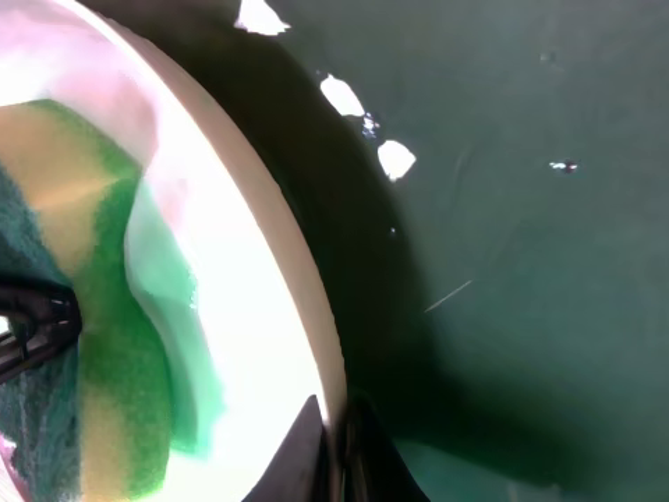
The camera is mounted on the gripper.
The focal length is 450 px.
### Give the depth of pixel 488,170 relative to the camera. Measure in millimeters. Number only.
73

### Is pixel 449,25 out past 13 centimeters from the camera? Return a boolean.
false

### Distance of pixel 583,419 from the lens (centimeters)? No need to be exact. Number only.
7

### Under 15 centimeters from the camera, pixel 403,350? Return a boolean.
true

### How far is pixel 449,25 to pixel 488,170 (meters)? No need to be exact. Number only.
0.02

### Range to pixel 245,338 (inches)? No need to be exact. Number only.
4

